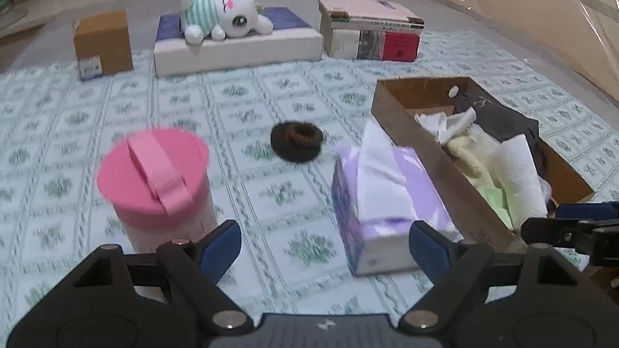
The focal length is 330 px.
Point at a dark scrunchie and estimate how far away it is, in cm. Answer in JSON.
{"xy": [296, 139], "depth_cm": 44.3}
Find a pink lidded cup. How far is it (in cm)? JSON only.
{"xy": [158, 188], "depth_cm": 19.2}
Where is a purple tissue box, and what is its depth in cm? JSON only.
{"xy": [387, 205], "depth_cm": 29.8}
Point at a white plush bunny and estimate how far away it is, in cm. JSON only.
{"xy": [222, 10], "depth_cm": 57.7}
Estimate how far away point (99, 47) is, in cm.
52.4
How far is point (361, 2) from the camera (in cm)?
79.5
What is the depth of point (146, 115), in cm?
48.0
